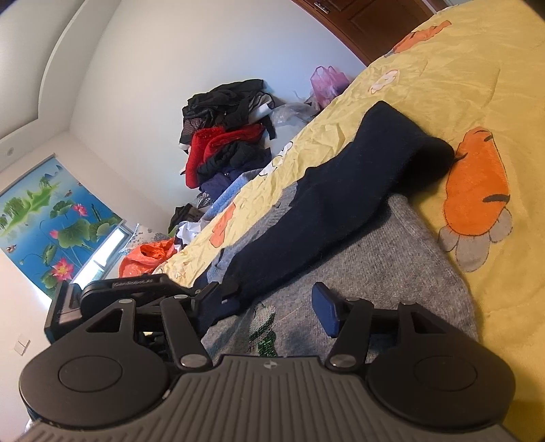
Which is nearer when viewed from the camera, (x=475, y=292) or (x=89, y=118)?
(x=475, y=292)

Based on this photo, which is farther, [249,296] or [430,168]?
[249,296]

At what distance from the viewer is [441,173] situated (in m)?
0.130

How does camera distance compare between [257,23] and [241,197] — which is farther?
[257,23]

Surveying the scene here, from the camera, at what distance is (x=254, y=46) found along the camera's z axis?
5.844ft

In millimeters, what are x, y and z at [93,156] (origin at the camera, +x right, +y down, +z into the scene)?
(-2251, -909, 2591)

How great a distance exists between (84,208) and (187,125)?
5.029ft

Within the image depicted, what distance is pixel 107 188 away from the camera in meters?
2.553

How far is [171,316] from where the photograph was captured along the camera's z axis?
0.079 meters

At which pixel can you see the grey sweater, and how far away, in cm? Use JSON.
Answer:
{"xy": [392, 258], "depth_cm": 12.0}

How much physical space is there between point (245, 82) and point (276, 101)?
331mm

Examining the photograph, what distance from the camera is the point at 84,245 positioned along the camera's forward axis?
80.12 inches

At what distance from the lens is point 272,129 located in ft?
5.736

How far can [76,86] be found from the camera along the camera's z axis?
2007 mm

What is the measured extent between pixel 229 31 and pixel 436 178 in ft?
7.685

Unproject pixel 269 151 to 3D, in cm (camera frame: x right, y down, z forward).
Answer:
(0.1, -54.4, 175.4)

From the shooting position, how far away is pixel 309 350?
0.136m

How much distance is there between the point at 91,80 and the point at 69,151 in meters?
0.936

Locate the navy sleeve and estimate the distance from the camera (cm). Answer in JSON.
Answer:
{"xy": [358, 190], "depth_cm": 17.9}
